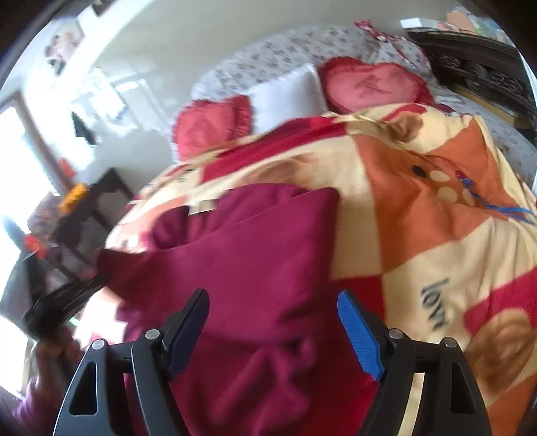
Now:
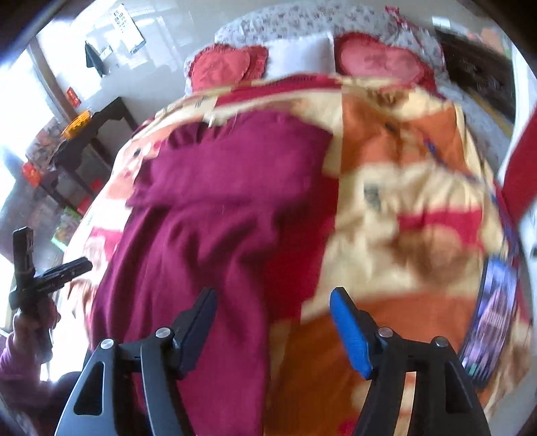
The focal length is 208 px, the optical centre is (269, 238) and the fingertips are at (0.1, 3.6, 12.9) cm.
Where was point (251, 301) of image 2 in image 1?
out of view
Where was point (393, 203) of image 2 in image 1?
[459, 302]
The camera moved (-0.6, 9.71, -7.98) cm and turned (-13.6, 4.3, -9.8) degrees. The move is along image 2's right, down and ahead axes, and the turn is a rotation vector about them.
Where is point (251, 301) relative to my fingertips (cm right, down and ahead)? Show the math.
In image 1: out of view, so can't triangulate
Depth ≈ 19.8 cm
Right of the camera ≈ -1.9 cm
Down from the camera ≈ 6.3 cm
From the fingertips = (right, down, depth) − fingertips = (-1.9, 6.3, 19.8) − (0.1, 3.6, 12.9) = (-2.0, 2.7, 6.9) cm
Between the fingers? no
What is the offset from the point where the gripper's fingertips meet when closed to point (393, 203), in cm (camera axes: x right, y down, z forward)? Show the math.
In image 1: (459, 302)
Lens distortion: too large to triangulate
Depth ≈ 22.6 cm
Right of the camera ≈ 15.7 cm
Down from the camera ≈ -4.5 cm
From the fingertips = (right, down, depth) − fingertips = (15.7, -4.5, 22.6) − (0.1, 3.6, 12.9) = (15.6, -8.1, 9.7) cm
Between the fingers? no
